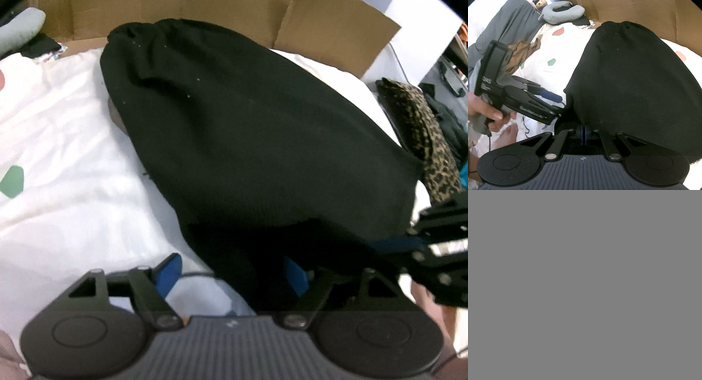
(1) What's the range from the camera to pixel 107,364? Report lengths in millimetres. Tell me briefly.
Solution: The distance between the lens and pixel 107,364 is 36 millimetres.
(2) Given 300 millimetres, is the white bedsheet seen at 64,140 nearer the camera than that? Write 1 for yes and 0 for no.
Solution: 1
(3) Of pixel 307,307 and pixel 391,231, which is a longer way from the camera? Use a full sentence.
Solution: Between pixel 307,307 and pixel 391,231, the greater distance from the camera belongs to pixel 391,231.
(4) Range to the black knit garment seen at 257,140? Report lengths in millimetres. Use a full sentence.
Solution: The black knit garment seen at 257,140 sits 199 millimetres from the camera.
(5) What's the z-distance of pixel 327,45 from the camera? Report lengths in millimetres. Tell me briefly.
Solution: From the lens, pixel 327,45 is about 324 millimetres away.
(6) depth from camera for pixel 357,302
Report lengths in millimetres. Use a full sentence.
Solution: Seen from the camera, pixel 357,302 lies at a depth of 64 millimetres.
